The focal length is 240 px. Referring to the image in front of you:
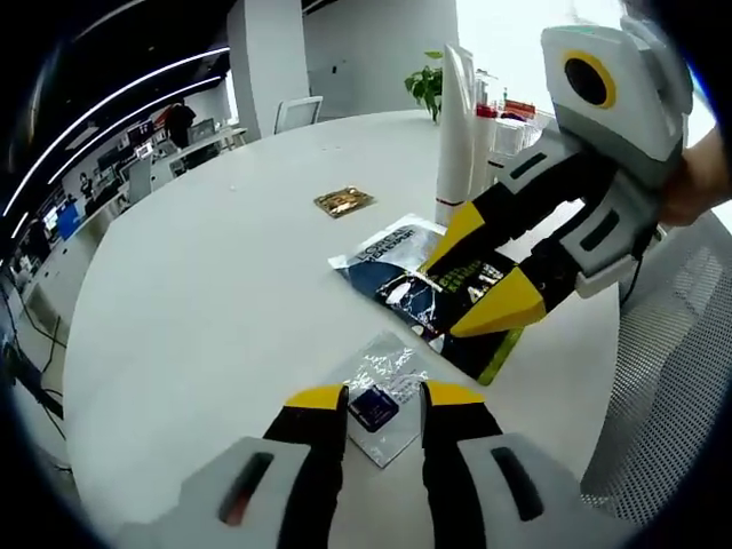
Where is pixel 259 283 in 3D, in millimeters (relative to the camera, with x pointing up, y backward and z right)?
(-8, -204, -103)

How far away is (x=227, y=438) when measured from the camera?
0.105 meters

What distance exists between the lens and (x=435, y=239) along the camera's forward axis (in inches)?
8.92

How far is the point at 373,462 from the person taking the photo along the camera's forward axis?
0.329ft

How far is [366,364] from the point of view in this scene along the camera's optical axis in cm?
14.5

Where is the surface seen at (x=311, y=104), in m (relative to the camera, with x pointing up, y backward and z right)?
(0.939, -1.073, -0.332)

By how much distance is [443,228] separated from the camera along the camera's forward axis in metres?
0.240

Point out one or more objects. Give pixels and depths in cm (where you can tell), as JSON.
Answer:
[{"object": "tall white tube", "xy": [458, 114], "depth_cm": 16.2}, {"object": "gold sachet", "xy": [344, 203], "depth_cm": 30.2}, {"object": "plant", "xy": [426, 84], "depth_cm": 72.6}, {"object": "black-and-green sachet", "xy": [467, 355], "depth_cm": 14.3}, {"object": "mesh chair", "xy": [675, 376]}, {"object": "white round table", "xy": [206, 297], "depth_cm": 19.4}]

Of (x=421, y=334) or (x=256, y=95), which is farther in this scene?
(x=256, y=95)

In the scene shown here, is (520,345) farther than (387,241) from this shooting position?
No

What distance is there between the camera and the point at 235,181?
44.3cm

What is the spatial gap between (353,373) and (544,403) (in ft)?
0.422

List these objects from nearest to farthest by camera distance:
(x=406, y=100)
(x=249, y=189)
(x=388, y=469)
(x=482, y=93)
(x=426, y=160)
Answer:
(x=388, y=469) < (x=482, y=93) < (x=249, y=189) < (x=426, y=160) < (x=406, y=100)

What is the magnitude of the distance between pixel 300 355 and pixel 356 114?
3380 mm

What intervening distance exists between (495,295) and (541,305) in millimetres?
22

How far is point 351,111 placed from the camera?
8.943 ft

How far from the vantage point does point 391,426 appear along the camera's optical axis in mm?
116

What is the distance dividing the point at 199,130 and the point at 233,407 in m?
4.123
